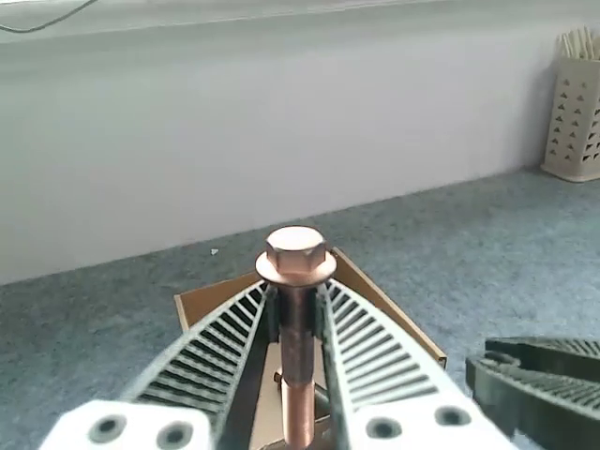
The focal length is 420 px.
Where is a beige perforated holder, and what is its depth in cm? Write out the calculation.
Pixel: (574, 112)
Opposite edges: (570, 58), (570, 180)
Span in pixels = 180 - 58 = 122 px
Physical span ≈ 16.7 cm
Depth = focal length * physical span / span in pixels = 420 * 16.7 / 122 = 57.5 cm
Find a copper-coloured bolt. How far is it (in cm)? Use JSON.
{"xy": [295, 251], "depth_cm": 11.7}
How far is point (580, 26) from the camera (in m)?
0.572
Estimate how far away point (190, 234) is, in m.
0.521
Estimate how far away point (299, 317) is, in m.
0.125
